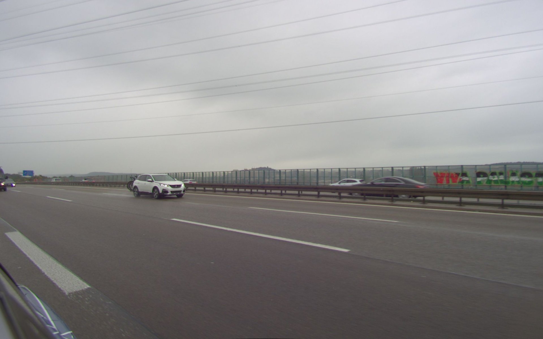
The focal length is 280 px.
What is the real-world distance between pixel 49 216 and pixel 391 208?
12.6 m

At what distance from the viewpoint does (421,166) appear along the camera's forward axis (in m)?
30.4

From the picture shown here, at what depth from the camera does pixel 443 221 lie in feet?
25.7

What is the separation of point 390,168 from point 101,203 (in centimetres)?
2899

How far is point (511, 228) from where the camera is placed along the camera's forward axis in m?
6.61

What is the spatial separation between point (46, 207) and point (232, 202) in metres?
8.81

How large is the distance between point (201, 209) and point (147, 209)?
2.32m

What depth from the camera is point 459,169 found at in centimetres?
2810

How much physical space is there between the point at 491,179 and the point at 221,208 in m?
27.3

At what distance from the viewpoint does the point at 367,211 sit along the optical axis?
1002 cm

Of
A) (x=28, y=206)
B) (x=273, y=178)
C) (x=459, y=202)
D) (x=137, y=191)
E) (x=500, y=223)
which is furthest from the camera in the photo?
(x=273, y=178)

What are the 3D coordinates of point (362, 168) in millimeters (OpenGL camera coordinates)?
(11750, 40, -34736)

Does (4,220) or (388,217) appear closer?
(388,217)

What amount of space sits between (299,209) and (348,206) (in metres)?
2.27

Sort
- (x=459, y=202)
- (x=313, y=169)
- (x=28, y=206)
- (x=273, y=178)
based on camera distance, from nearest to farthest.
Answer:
(x=459, y=202) → (x=28, y=206) → (x=313, y=169) → (x=273, y=178)

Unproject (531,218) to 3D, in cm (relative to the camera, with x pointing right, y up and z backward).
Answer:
(760, -140, -811)

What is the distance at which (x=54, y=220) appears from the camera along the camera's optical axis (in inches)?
366

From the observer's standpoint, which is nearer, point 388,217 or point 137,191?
point 388,217

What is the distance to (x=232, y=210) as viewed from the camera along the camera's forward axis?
1077 centimetres

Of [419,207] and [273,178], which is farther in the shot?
[273,178]

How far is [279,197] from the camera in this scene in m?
16.4

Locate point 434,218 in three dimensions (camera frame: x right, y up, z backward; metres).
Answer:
(4.86, -1.41, -8.20)

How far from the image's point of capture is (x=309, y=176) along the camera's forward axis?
39.7m
